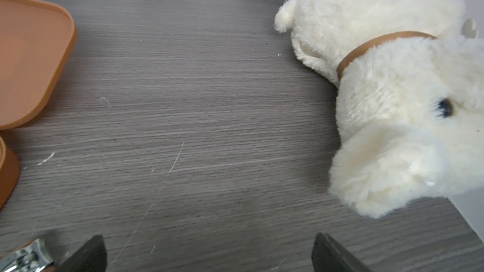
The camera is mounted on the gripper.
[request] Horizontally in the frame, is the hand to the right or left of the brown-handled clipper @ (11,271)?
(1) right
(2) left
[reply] 1
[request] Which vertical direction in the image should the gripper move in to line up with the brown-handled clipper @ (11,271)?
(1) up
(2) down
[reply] 2
